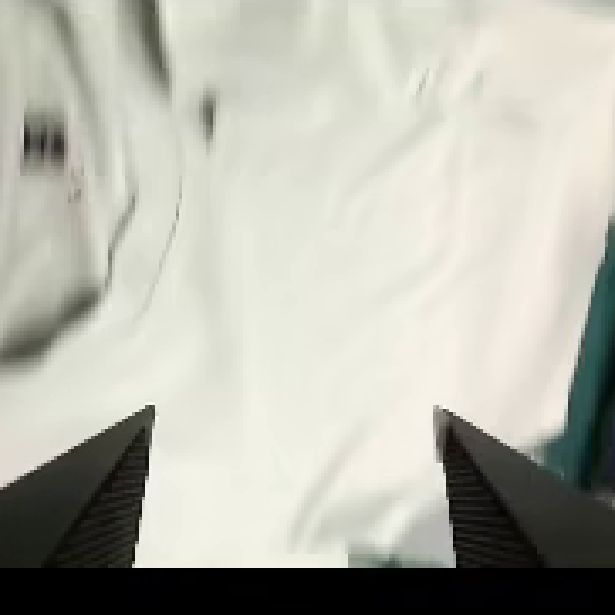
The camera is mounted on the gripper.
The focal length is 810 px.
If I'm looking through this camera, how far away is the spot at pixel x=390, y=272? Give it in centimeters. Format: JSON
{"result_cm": 46.6}
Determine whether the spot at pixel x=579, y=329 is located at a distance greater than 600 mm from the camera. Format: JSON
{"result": true}
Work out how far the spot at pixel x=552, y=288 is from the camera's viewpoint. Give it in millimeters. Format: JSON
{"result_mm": 703}
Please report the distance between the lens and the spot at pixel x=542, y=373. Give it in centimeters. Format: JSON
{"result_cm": 74.6}
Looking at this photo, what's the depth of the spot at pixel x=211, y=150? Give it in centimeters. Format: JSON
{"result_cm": 32.5}
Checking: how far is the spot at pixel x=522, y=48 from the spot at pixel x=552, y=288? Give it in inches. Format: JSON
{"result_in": 9.5}
